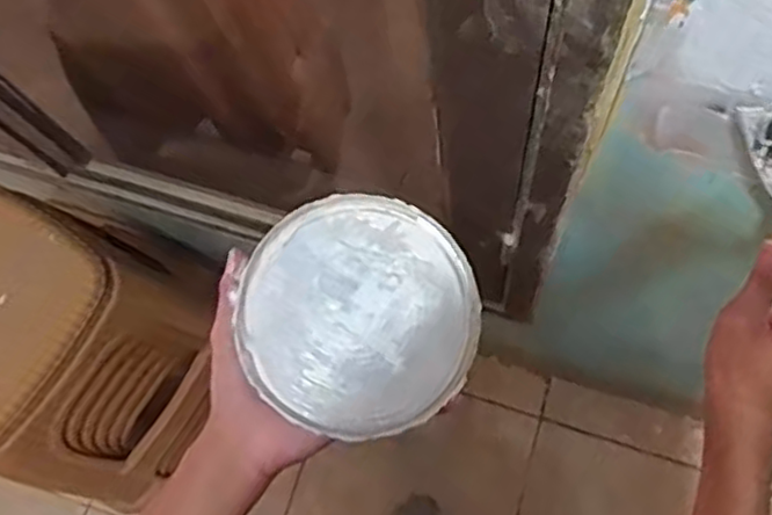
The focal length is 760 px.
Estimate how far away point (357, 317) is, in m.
0.473
